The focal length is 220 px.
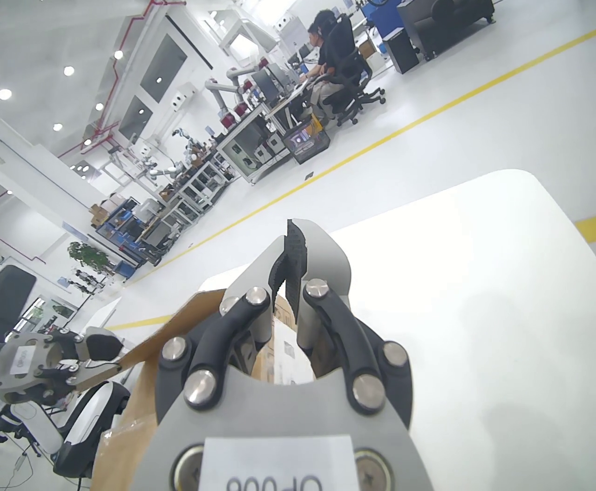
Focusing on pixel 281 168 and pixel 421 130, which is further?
pixel 281 168

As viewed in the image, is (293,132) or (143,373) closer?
(143,373)

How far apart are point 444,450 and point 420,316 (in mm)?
146

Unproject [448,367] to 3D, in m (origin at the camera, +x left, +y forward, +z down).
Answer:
(-0.182, 0.241, 0.147)

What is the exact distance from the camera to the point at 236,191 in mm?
4315

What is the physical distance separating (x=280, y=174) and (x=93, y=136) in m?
5.927

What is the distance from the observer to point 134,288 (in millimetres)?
4550

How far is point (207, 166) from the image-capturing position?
491.7 cm

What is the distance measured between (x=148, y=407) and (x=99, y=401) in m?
2.051

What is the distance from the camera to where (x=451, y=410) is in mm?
214

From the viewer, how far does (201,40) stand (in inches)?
177.56

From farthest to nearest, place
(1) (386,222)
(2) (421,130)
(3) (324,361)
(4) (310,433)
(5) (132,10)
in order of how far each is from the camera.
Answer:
(5) (132,10) > (2) (421,130) > (1) (386,222) > (3) (324,361) > (4) (310,433)

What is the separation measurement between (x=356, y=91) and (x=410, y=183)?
1831mm

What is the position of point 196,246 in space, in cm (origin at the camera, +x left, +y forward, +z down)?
(154.9, 368.8, 13.5)

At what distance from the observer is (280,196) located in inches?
107.32

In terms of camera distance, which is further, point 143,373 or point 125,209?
point 125,209

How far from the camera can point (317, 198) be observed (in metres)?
2.098

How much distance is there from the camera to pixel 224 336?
67mm

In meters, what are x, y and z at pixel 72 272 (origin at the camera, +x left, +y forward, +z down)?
(5.215, 5.126, 0.816)

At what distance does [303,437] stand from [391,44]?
3.797 m

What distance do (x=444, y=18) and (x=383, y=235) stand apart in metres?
3.363

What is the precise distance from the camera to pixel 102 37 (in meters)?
3.995

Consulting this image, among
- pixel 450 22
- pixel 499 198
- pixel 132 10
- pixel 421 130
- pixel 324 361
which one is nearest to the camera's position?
pixel 324 361
